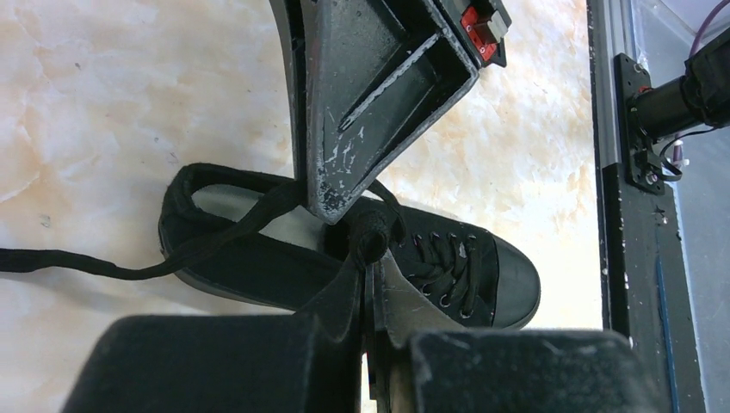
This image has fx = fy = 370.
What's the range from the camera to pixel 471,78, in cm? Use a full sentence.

Pixel 471,78 lies at roughly 13.8cm from the camera.

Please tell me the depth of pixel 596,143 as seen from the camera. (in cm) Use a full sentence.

From the lens, pixel 596,143 is about 44.6cm away.

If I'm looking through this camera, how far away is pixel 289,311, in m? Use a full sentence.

The z-distance from the camera to pixel 289,311 is 0.218m.

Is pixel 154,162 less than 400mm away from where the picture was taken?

Yep

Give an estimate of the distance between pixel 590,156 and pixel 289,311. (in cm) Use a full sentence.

Going straight from pixel 590,156 to pixel 289,311 covers 38.6cm.

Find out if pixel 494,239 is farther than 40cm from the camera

Nope

